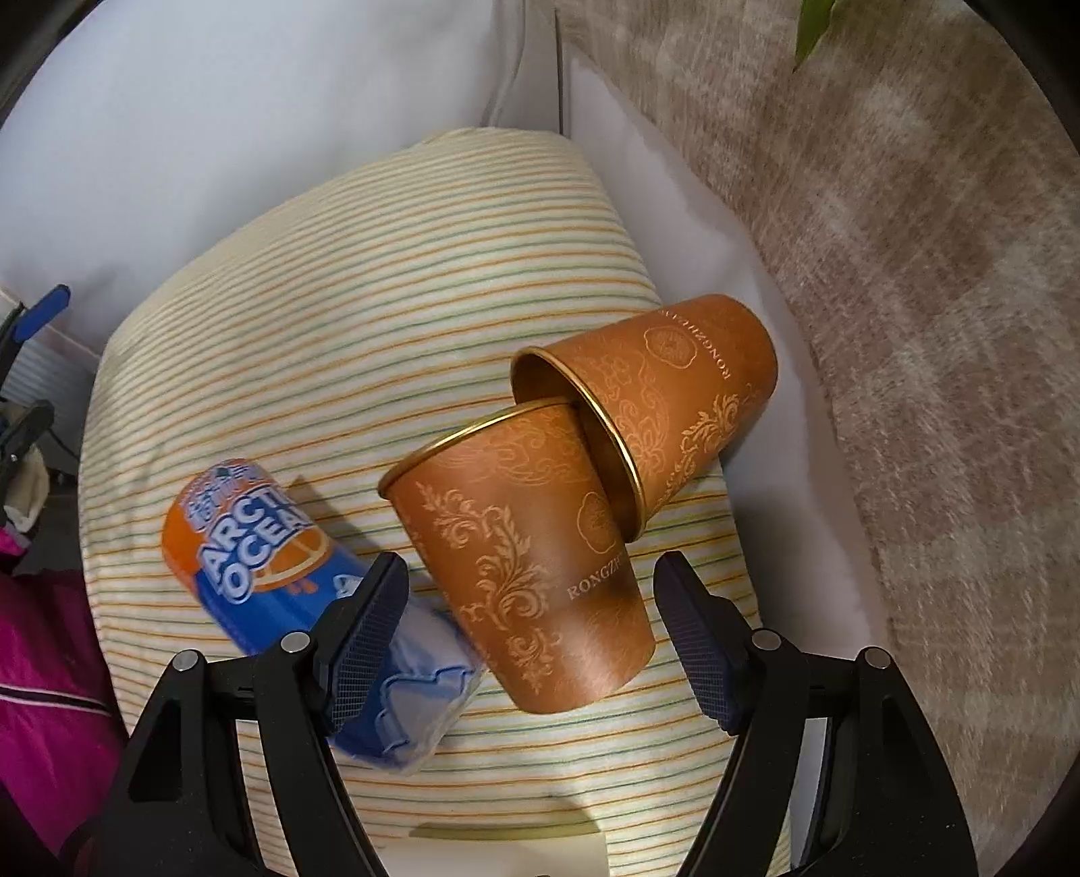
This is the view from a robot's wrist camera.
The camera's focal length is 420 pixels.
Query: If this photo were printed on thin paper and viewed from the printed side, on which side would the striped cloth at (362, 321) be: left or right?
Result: left
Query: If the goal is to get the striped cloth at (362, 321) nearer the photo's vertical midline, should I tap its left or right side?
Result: left
